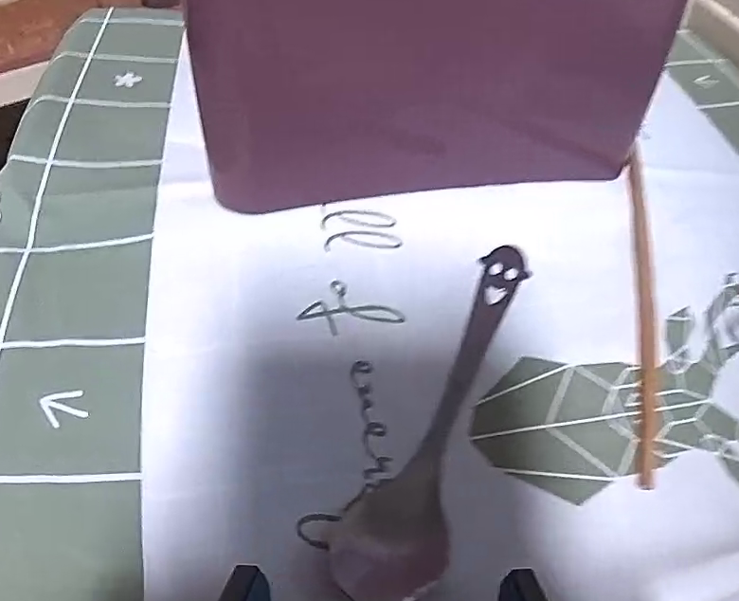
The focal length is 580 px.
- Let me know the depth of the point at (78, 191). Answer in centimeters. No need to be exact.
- around 21 centimeters
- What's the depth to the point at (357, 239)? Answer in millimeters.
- around 205 millimeters
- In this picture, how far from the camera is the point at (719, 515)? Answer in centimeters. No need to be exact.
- around 14 centimeters
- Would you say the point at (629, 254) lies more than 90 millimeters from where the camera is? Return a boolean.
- true
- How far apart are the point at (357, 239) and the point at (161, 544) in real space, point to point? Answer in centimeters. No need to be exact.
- around 12 centimeters
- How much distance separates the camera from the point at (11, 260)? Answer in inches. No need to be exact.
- around 7 inches
